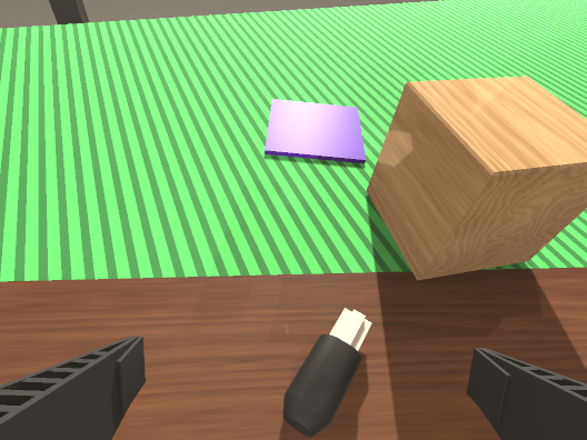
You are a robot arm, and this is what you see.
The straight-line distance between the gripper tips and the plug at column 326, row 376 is 16 millimetres.
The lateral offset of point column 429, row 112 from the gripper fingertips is 50 millimetres to the right.
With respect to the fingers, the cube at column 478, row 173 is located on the right.
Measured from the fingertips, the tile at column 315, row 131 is 168 millimetres away.
